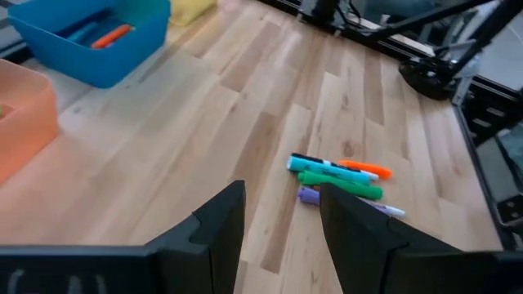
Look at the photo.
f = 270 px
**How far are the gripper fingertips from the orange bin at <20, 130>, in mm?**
Estimated at 283 mm.

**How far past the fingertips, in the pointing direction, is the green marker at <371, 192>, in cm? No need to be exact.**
I'd say 23 cm.

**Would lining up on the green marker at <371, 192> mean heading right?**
Yep.

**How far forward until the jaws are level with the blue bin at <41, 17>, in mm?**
295 mm forward.

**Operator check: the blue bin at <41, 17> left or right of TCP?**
I'd say left.

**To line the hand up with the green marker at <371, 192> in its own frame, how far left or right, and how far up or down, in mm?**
It's 138 mm right and 124 mm down.

